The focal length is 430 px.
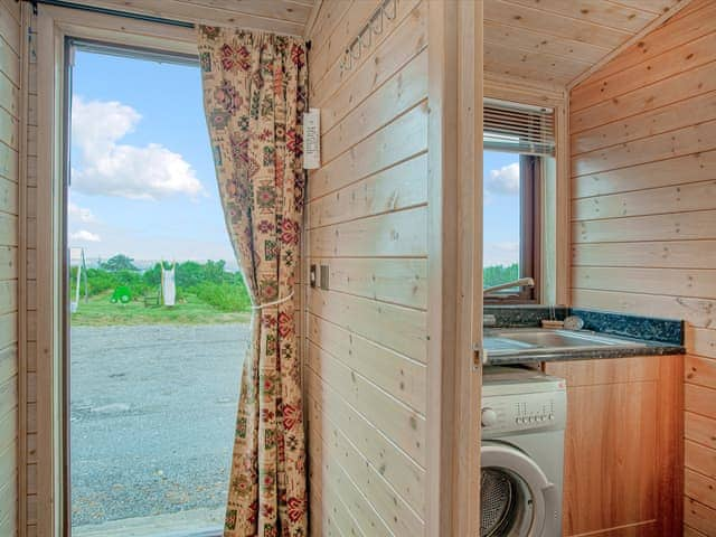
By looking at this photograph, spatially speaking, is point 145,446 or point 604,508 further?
point 145,446

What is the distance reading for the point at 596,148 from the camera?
7.44 ft

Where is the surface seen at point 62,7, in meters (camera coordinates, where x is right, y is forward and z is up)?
(-1.20, 1.76, 1.06)

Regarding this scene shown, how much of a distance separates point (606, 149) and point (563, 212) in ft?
1.24

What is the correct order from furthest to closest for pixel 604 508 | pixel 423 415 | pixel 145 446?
pixel 145 446, pixel 604 508, pixel 423 415

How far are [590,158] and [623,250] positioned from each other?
1.75 ft

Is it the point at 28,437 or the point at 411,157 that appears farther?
the point at 28,437

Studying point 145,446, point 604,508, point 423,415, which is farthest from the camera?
point 145,446

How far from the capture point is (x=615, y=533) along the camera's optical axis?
1.70m

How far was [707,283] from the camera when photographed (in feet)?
5.72

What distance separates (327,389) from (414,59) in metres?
1.27

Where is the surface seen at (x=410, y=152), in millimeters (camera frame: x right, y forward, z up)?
(130, 1083, 290)

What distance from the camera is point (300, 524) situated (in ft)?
6.31

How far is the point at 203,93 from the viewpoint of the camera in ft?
6.23

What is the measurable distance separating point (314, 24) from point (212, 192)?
0.88 m

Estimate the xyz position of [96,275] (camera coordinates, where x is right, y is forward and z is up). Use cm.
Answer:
(-117, 194, -3)

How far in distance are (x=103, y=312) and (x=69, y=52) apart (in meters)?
1.14

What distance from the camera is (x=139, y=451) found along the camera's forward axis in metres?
1.99

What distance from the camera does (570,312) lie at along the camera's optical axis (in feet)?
7.86

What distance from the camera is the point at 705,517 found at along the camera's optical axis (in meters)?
1.73

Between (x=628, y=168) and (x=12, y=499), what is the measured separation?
3006 mm

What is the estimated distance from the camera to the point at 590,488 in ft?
5.45
